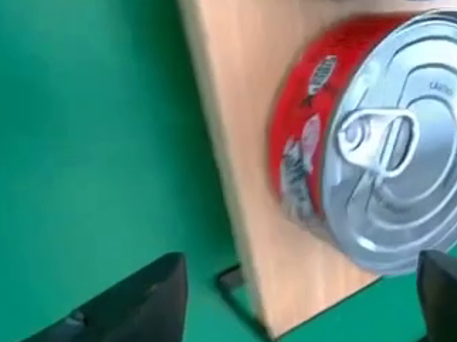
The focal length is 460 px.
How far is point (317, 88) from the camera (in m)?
0.134
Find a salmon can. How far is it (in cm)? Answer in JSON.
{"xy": [393, 112], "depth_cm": 13.9}
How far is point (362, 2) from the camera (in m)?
0.155
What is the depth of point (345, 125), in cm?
13.0
